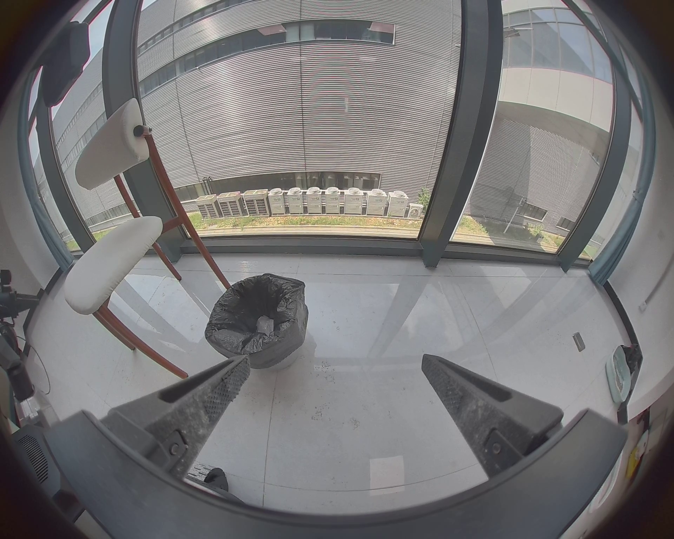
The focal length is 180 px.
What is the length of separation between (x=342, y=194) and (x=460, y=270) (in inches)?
29.39

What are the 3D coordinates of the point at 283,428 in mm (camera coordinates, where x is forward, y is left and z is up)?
(419, 154, -461)

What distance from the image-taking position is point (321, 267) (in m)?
0.882

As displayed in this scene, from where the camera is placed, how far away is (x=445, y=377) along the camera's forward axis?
7.1 cm

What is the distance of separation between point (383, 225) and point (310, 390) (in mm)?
809

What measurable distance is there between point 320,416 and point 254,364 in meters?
0.262

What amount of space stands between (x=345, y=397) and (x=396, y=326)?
32.0 cm

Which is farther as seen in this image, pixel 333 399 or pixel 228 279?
pixel 228 279

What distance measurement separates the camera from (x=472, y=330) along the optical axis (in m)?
0.639

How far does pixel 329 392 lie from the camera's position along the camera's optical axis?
0.503 m

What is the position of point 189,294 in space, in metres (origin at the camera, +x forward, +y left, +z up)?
(0.740, 0.714, -0.117)

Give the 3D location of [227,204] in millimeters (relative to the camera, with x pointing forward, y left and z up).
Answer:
(834, 564, 345)

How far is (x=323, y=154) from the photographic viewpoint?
691 mm

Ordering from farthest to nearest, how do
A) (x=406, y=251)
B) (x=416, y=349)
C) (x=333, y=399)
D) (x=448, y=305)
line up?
(x=406, y=251)
(x=448, y=305)
(x=416, y=349)
(x=333, y=399)

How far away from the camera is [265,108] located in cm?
54.7

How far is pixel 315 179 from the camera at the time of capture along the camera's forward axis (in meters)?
0.767

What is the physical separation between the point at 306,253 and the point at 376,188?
1.540 ft

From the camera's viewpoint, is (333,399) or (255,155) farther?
(255,155)

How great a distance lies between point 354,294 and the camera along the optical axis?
0.772m

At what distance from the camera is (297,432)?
414 mm

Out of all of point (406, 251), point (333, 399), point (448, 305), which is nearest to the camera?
point (333, 399)

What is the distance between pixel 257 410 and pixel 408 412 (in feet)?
1.520

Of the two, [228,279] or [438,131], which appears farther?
[228,279]
